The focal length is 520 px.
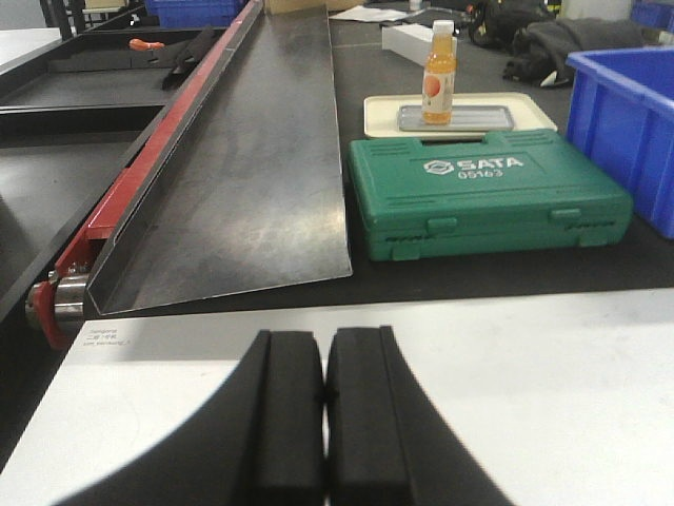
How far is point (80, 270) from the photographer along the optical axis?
743 millimetres

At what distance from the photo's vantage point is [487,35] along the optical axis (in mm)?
1744

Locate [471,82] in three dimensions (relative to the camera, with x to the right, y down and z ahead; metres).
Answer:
(0.379, -0.386, 1.375)

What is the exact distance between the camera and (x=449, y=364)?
0.581m

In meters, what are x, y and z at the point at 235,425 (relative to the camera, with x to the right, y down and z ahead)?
(-0.015, 0.031, 0.084)

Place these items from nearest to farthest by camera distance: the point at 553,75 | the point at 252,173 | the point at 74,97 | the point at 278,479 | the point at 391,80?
the point at 278,479
the point at 252,173
the point at 553,75
the point at 391,80
the point at 74,97

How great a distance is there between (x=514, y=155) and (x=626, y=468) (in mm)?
447

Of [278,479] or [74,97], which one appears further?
[74,97]

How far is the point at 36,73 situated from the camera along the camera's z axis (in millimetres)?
2085

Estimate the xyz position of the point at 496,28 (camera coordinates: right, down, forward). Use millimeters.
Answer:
(555, -657, 1722)

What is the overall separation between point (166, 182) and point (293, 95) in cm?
49.0

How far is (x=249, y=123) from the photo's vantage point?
3.638 ft

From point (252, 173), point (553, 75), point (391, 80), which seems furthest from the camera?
point (391, 80)

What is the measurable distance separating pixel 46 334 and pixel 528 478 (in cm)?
59.2

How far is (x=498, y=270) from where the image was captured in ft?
2.252

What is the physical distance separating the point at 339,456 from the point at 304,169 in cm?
80.0

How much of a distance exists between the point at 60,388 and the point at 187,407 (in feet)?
0.492

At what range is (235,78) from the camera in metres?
1.451

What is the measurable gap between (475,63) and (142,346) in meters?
1.291

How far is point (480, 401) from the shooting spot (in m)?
0.537

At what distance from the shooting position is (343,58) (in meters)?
1.660

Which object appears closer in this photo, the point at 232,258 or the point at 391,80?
the point at 232,258
